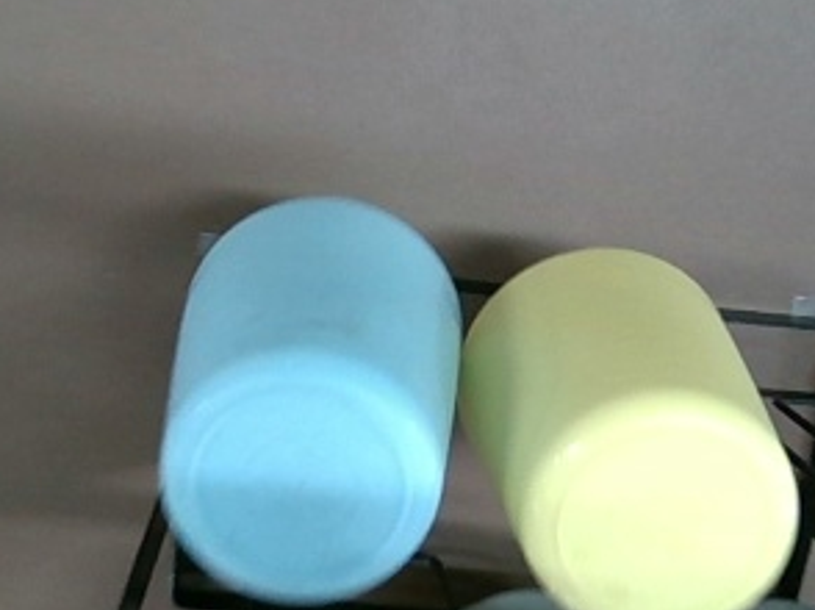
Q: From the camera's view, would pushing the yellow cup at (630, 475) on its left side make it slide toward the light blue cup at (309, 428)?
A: no
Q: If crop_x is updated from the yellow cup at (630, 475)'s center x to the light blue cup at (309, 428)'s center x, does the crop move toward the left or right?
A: left
